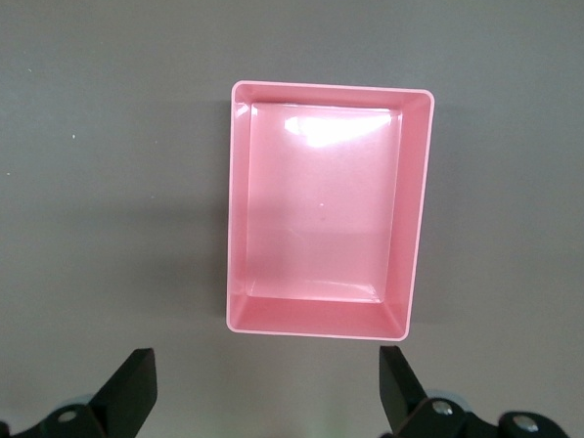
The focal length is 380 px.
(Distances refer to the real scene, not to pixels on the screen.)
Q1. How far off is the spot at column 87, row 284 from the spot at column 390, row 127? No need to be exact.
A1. 529 millimetres.

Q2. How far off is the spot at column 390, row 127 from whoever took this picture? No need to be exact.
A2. 544 millimetres.

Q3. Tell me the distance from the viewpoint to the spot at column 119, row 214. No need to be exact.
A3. 580 millimetres.

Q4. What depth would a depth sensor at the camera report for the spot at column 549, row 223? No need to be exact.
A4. 565 millimetres.

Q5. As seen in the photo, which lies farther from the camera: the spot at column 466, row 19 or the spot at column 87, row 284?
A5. The spot at column 87, row 284.

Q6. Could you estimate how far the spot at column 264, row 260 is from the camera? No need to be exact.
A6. 588 millimetres.

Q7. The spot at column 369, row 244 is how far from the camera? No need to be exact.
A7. 578 millimetres.

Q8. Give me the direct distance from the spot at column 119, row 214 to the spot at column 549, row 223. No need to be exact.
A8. 653 millimetres.

